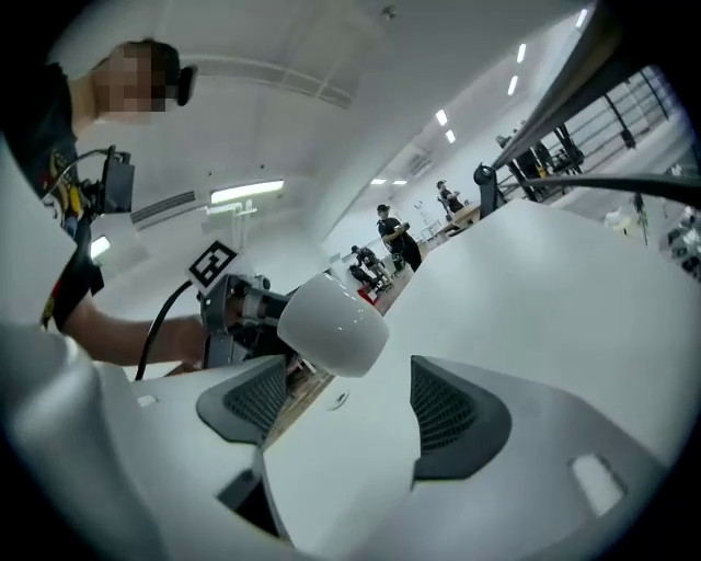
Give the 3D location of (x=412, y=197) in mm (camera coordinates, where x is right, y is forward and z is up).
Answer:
(2406, 5730, 3064)

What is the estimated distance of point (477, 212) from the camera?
1.44 meters

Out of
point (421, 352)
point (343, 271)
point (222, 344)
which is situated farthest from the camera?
point (343, 271)

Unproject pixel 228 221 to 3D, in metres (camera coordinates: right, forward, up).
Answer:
(-2.446, 2.797, 1.128)

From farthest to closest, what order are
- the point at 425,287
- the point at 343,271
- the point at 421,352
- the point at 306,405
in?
1. the point at 343,271
2. the point at 306,405
3. the point at 425,287
4. the point at 421,352

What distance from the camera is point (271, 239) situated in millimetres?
3639

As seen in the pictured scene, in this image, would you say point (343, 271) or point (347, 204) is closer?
point (347, 204)

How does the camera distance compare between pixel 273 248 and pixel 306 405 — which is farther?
pixel 273 248

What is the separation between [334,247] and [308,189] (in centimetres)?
170.3

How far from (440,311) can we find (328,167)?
370.2cm

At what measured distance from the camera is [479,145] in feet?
12.93

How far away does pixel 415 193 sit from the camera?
5623mm

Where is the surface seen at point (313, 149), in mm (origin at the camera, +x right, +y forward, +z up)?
(-724, 2812, 2601)

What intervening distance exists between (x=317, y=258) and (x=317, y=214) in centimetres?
110.4

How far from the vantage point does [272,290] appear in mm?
3237

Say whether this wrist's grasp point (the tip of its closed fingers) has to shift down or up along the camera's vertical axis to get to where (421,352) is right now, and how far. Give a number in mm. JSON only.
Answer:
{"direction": "down", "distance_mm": 78}

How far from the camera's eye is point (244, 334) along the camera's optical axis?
156 mm

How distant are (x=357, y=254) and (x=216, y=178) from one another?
3569 mm

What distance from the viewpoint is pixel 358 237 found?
17.565 feet

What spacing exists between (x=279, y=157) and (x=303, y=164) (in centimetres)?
64.8

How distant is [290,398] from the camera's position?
2.13 meters

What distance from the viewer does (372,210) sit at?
246.69 inches

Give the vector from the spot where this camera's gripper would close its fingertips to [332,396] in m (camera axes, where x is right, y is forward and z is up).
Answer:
(-0.029, 0.199, -0.199)

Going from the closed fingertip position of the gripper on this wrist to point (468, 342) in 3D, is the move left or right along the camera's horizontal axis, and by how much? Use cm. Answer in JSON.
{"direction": "right", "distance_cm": 18.1}

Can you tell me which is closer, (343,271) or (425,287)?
(425,287)

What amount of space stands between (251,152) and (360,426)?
330.7 centimetres

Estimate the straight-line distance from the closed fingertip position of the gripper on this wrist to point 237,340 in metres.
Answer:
0.12
